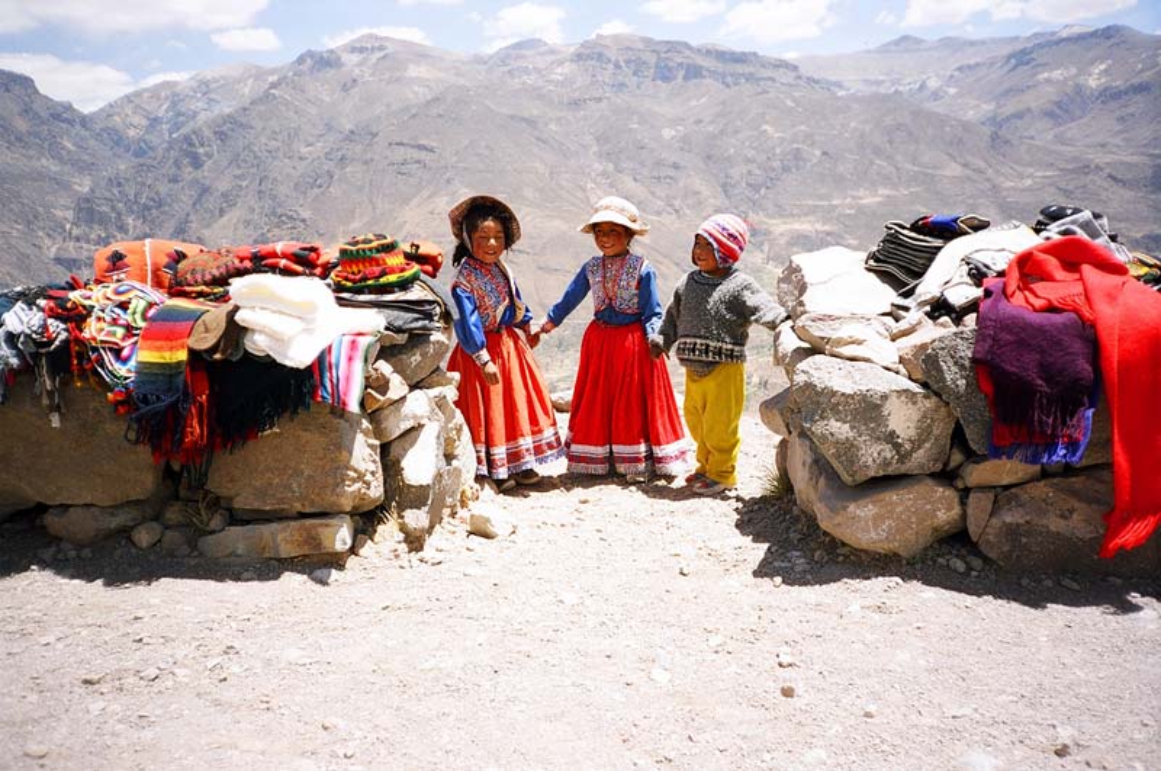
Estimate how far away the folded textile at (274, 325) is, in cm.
290.4
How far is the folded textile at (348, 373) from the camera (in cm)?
306.8
